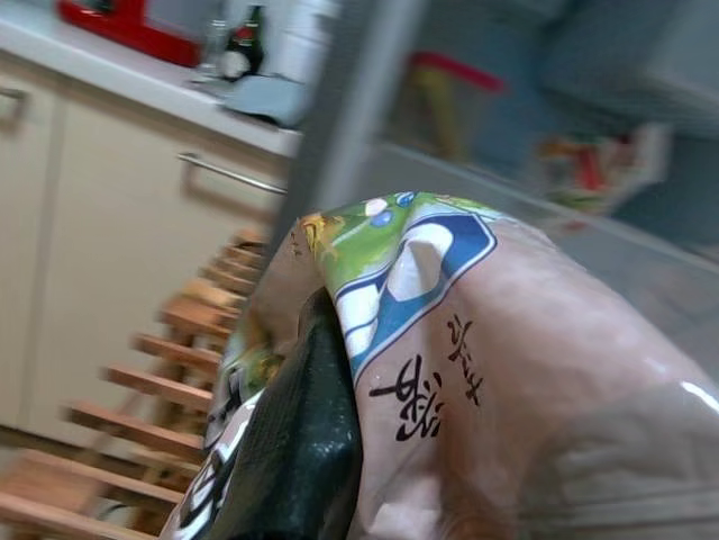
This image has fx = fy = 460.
(1) Do you have the packet in sight?
Solution: Yep
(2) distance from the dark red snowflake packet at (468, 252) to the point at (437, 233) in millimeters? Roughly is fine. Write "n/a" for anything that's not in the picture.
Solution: n/a
